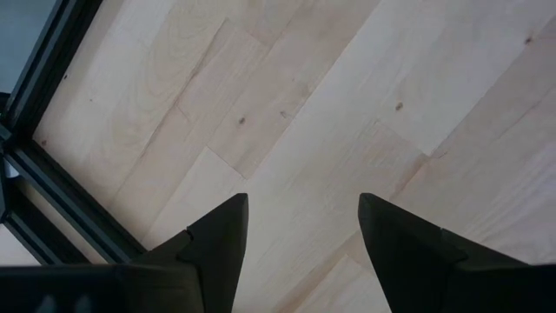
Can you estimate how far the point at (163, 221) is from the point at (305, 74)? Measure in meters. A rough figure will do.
0.18
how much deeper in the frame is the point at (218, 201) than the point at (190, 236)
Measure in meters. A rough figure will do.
0.17
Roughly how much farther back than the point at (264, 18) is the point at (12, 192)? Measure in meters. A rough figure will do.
0.06
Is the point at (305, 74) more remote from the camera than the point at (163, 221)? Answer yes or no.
no
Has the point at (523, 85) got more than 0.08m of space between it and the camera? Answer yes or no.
yes
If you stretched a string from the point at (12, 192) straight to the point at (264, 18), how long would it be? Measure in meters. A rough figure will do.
0.29
